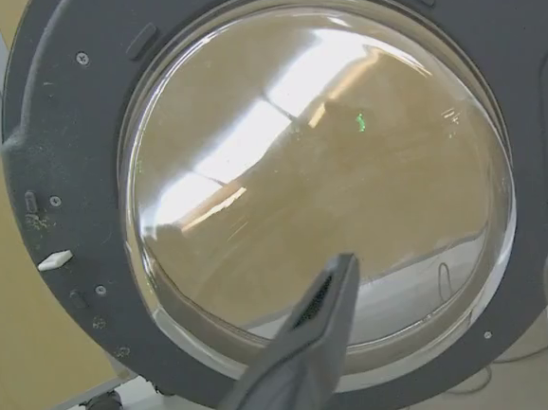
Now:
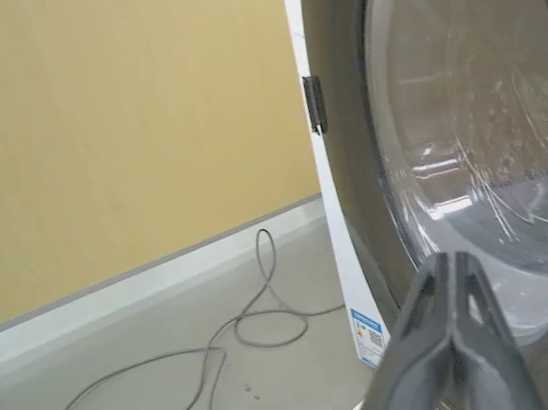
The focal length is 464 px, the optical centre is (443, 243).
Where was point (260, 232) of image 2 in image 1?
[440, 265]
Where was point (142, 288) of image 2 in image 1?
hidden
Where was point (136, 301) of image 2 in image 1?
hidden
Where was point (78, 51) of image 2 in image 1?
hidden
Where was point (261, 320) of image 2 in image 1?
hidden
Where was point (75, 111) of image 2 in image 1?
hidden
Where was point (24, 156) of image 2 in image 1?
hidden
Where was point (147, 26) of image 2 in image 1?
hidden
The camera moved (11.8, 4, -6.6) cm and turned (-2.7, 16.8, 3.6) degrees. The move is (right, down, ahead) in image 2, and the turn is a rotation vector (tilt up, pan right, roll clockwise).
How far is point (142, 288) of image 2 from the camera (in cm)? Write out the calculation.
Match in image 1: hidden, so can't triangulate
Depth: about 101.7 cm
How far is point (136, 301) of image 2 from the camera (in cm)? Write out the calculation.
Match in image 1: hidden, so can't triangulate
Depth: about 101.3 cm
